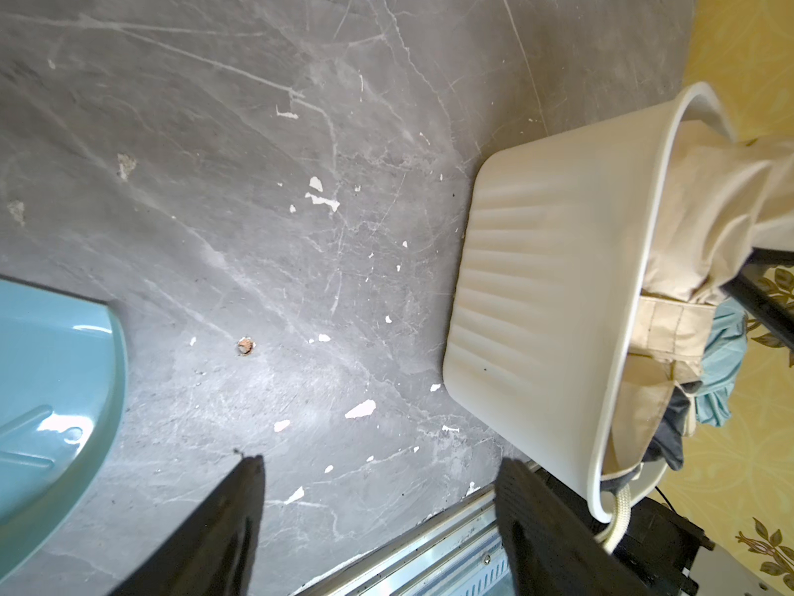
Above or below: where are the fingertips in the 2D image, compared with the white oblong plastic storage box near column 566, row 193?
below
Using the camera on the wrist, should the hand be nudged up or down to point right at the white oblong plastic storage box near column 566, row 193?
up
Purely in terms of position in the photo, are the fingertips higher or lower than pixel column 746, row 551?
higher
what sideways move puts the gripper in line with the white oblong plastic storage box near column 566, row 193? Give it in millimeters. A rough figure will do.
right: 118 millimetres
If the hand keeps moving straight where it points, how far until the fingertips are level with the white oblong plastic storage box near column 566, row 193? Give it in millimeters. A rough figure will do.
146 millimetres
